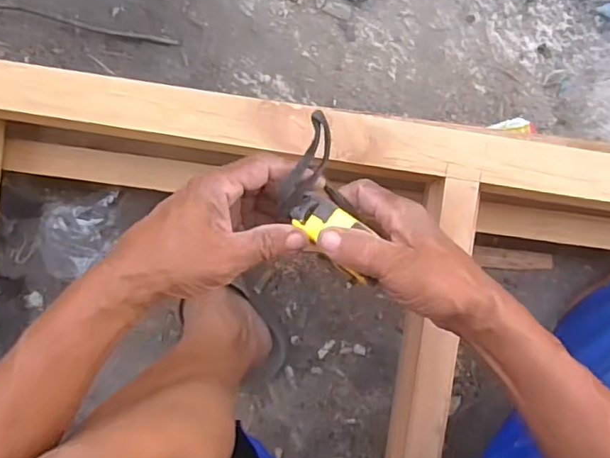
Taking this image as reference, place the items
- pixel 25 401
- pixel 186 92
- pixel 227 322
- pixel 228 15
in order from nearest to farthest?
pixel 25 401
pixel 186 92
pixel 227 322
pixel 228 15

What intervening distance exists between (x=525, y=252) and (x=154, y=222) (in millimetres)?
484

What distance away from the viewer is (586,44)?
25.71 inches

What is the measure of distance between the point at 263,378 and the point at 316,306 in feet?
0.35

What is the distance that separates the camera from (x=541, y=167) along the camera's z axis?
0.51 metres

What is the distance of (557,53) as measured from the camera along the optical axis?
0.66 metres

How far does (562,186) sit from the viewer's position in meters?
0.52

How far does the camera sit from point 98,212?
0.71 metres

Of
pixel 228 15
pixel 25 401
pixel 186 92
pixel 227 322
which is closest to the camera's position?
pixel 25 401

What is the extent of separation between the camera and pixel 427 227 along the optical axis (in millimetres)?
402

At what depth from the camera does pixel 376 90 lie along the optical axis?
2.264 feet

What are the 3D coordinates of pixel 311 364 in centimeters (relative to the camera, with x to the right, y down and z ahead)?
(1.3, 17.2, 74.9)

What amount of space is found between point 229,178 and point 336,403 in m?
0.45

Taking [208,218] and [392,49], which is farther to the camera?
[392,49]

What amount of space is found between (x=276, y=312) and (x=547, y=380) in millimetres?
423

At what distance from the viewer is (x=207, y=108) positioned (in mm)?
538

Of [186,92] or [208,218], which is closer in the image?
[208,218]

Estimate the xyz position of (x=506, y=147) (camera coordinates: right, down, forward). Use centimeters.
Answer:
(19.1, -7.7, 50.7)

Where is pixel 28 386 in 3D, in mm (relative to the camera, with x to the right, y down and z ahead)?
(-159, 91, 368)

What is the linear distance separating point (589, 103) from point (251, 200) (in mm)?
467

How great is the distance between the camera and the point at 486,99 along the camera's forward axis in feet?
2.23

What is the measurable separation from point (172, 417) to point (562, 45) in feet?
1.95

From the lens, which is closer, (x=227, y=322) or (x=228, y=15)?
(x=227, y=322)
